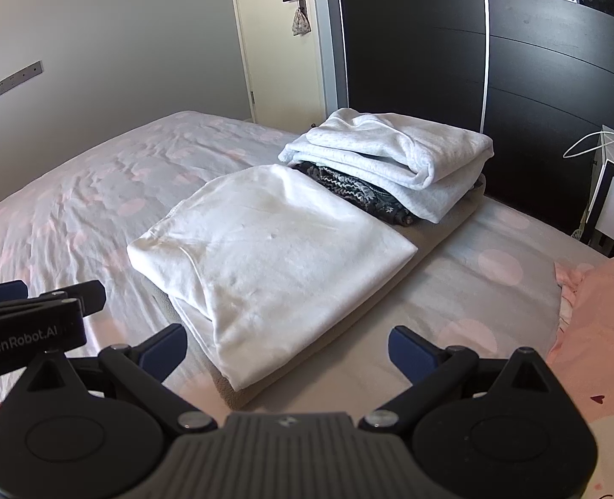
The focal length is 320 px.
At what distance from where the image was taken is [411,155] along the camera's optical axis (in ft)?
1.219

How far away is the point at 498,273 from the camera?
388 millimetres

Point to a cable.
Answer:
[583, 139]

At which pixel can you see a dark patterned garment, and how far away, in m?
(354, 192), 0.425 m

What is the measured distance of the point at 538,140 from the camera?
106.6 centimetres

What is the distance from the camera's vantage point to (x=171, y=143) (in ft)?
2.964

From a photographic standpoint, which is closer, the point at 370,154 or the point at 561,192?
the point at 370,154

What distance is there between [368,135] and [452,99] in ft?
3.894

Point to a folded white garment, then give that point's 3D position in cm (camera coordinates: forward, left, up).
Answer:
(269, 245), at (36.9, 4.4, 0.5)

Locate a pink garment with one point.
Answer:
(592, 313)

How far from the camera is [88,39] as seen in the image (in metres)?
1.095

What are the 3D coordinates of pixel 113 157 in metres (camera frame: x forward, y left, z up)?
(0.884, 0.636, 0.308)

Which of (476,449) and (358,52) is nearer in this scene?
(476,449)

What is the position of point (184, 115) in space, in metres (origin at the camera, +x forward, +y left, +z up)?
(1.182, 0.509, 0.564)

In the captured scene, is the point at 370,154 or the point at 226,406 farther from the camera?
the point at 370,154

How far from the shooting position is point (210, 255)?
362 mm

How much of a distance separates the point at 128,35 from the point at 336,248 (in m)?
1.771

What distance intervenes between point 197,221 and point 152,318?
14.4 centimetres

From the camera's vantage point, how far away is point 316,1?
4.529ft

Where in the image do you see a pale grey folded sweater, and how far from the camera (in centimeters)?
[392, 156], 39.0 centimeters

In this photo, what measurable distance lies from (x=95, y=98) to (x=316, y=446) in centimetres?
188.3

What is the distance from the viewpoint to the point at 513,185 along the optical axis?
4.168 ft
